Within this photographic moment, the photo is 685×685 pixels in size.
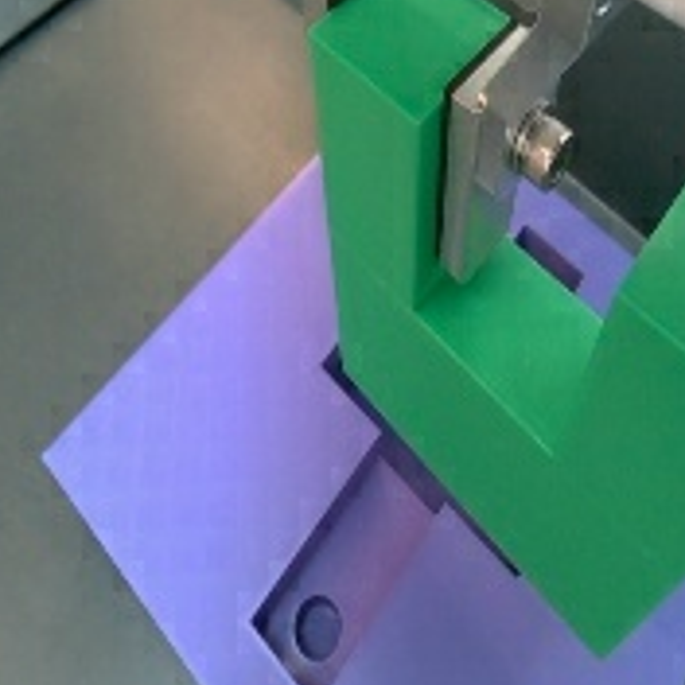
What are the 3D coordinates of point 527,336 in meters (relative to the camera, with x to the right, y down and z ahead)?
(0.045, -0.001, 0.145)

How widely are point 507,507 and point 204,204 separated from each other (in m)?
0.254

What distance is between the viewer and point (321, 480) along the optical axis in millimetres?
247

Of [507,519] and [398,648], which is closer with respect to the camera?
[507,519]

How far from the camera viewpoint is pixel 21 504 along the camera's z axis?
30.1 cm

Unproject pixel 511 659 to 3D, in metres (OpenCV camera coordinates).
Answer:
(0.062, 0.087, 0.221)

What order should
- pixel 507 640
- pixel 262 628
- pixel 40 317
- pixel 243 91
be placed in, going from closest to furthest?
pixel 507 640
pixel 262 628
pixel 40 317
pixel 243 91

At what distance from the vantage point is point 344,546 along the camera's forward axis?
0.845ft

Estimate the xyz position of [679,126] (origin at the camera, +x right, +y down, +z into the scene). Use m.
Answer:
(0.173, -0.083, 0.297)

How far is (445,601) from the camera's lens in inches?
9.02

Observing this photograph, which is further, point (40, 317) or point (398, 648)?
point (40, 317)

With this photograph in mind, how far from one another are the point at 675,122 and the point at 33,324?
0.348 metres

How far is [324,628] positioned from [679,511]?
17.3 centimetres

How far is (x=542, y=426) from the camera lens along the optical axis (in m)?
0.135

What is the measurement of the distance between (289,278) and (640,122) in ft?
0.654

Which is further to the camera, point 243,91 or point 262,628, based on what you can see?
point 243,91

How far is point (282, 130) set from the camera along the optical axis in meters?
0.382

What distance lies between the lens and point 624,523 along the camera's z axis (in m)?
0.125

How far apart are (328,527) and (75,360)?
0.529 feet

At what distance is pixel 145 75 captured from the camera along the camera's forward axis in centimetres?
39.9

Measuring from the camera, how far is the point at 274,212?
0.965ft

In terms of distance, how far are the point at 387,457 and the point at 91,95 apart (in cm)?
26.9

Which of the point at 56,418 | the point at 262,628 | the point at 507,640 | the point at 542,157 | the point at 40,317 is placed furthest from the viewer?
the point at 40,317
